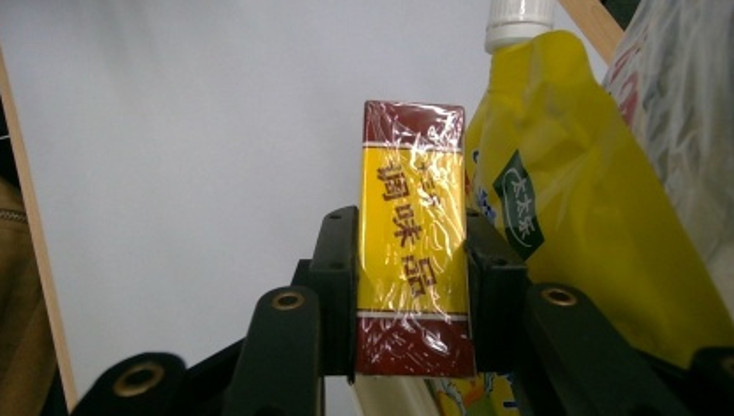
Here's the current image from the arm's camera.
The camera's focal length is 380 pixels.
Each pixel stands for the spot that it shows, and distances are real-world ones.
- distance between point 361,289 and point 73,245: 10.5 in
- point 127,122 to point 439,237 dist: 11.8 in
- point 544,339–point 331,362 distance: 1.6 in
- camera range to point 127,122: 11.7 in
- camera depth of point 73,245: 10.2 in
- point 439,237 camera distance: 3.4 in
- estimated depth of point 213,191: 11.2 in
